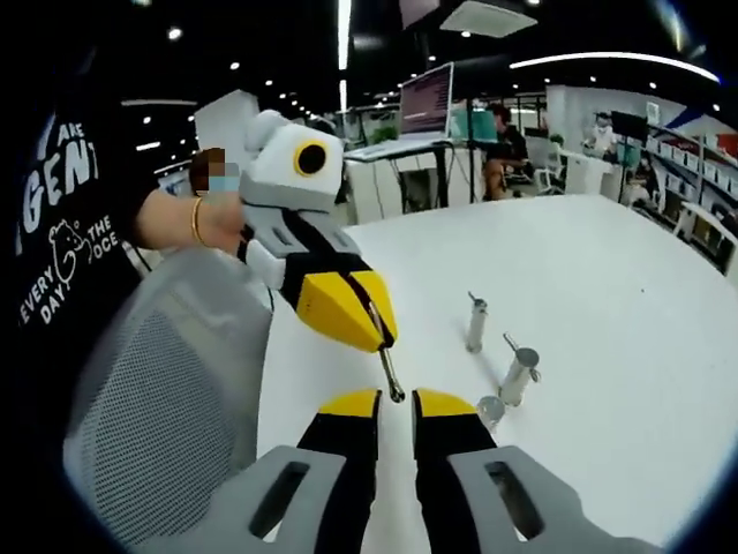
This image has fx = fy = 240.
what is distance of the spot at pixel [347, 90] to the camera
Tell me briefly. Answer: 377.5 cm or so.
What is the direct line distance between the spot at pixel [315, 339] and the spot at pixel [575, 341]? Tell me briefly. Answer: Close to 31.5 cm.
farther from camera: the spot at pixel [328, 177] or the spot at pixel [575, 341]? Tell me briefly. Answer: The spot at pixel [575, 341] is deeper.
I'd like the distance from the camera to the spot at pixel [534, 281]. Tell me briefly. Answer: 31.5 cm or so.
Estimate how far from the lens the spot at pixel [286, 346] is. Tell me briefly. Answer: It's 28.1 cm away.
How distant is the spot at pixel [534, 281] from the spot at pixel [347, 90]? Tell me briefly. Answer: The distance is about 525.9 cm.
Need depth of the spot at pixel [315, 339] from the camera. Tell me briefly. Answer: Its depth is about 28.6 cm.
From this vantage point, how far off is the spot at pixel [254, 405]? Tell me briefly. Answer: Estimated at 25.9 cm.
